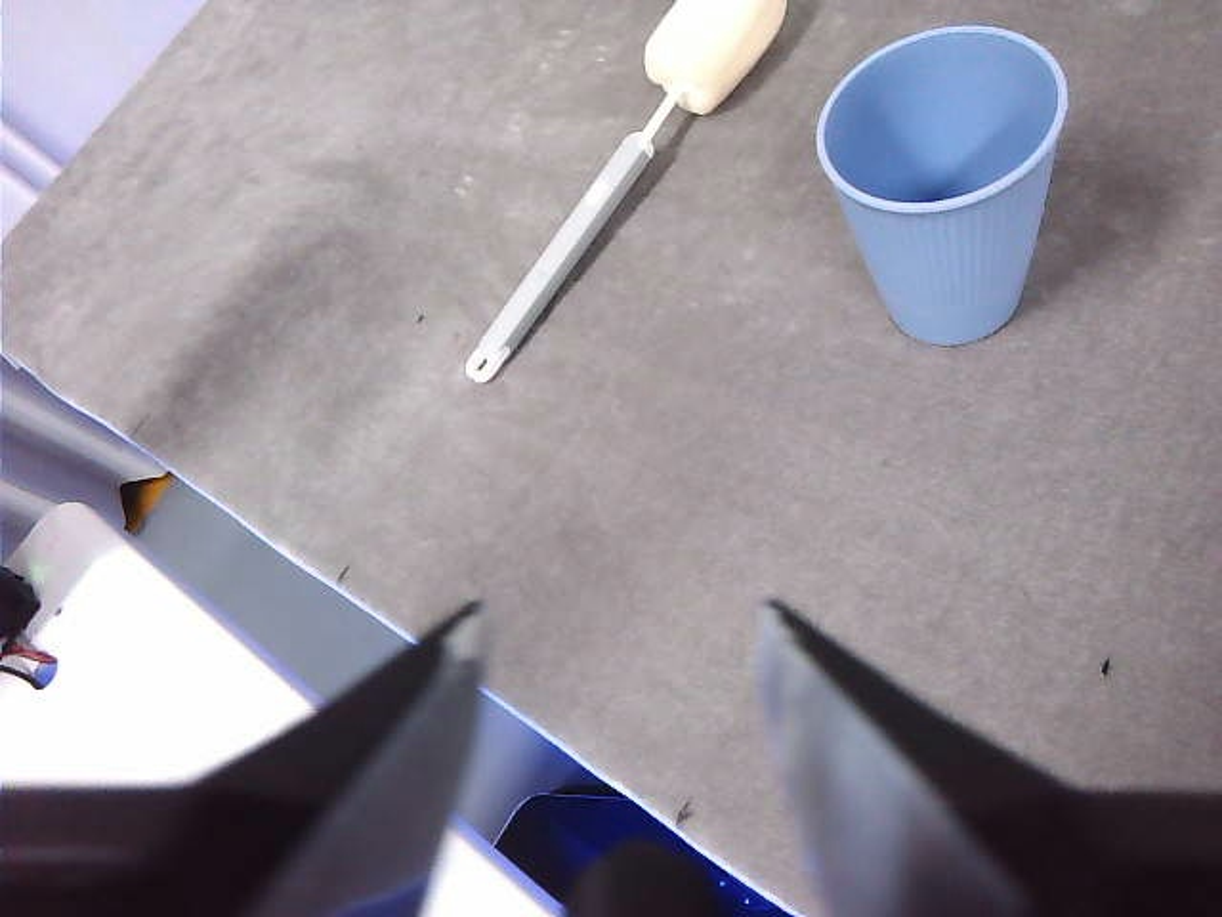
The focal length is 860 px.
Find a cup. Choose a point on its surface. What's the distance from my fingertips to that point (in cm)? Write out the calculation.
Where the fingertips would meet: at (625, 621), depth ≈ 13.4 cm
Cup: at (949, 182), depth ≈ 36.9 cm
Ahead = object depth - fingertip depth = 36.9 - 13.4 = 23.5 cm
Right of the fingertips ≈ 13.8 cm
Down from the fingertips ≈ -14.3 cm
Total distance = √(ahead² + right² + down²) = √(23.5² + 13.8² + (-14.3)²) = 30.8 cm
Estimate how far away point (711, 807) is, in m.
0.333
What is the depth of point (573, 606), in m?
0.392
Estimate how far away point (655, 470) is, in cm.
40.6
